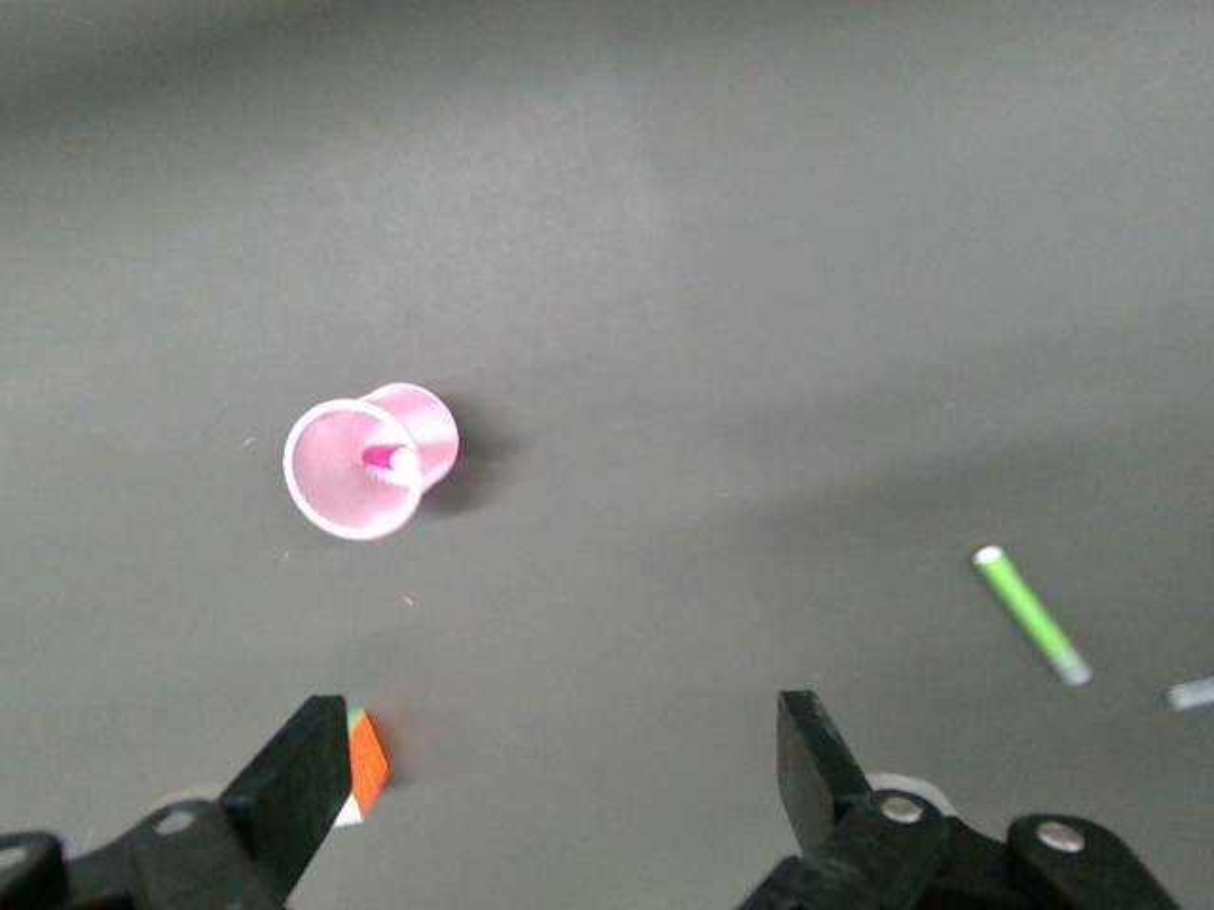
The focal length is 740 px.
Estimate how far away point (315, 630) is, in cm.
60.9
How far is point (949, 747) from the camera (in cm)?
57.9
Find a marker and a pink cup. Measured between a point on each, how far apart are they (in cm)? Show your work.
Marker: pixel (1000, 573), depth ≈ 52.8 cm
Pink cup: pixel (365, 459), depth ≈ 53.4 cm
Gap across the image ≈ 46.8 cm
Depth gap = 53.4 - 52.8 = 0.6 cm
Straight-line distance = √(gap across the image² + depth gap²) = √(46.8² + 0.6²) = 46.8 cm
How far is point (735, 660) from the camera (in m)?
0.58
